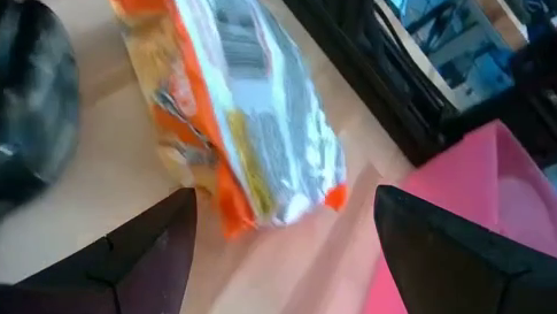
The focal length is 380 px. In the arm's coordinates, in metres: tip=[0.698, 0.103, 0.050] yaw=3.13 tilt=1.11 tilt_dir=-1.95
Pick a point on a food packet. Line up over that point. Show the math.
Food packet: pixel (249, 145)
Where the gripper would land: (278, 217)
Gap right in the picture ≈ -0.017 m
Gap up in the picture ≈ 0.015 m
Picture right, in the arm's axes = (cos(yaw), sin(yaw)) = (cos(3.13), sin(3.13)) = (-1.000, 0.012)
Picture up, in the arm's axes = (-sin(yaw), cos(yaw)) = (-0.012, -1.000)
Move = gap right · picture right + gap up · picture up = -0.017 · (-1.000, 0.012) + 0.015 · (-0.012, -1.000) = (0.017, -0.015) m
Goal = tip + move = (0.698, 0.103) + (0.017, -0.015) = (0.715, 0.088) m
Distance to move = √(0.017² + (-0.015)²) = 0.023 m
Already lined up (within 0.02 m)? 0.023 ≥ 0.02, so no
